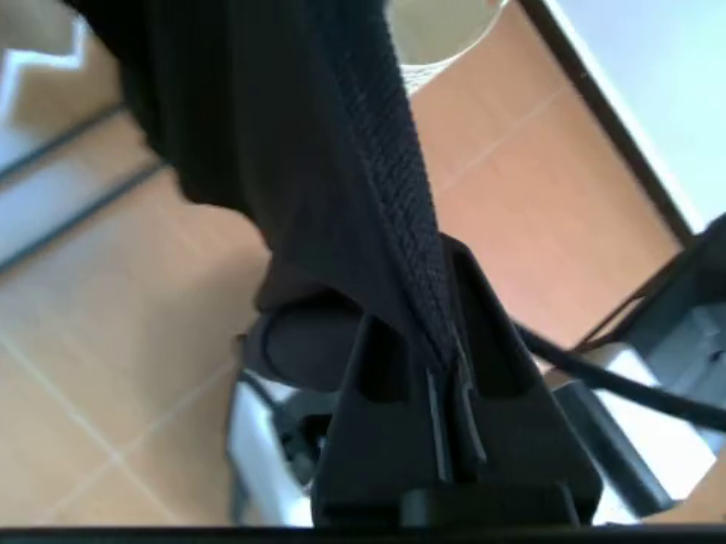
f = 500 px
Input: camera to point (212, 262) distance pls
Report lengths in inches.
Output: about 47.5 inches
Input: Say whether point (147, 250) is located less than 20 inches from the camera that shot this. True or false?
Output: false
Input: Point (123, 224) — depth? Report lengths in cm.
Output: about 116.5 centimetres
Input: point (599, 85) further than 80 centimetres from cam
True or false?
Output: true
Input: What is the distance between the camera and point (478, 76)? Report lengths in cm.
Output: about 143.7 centimetres
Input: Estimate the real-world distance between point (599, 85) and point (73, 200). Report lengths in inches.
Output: about 56.8 inches
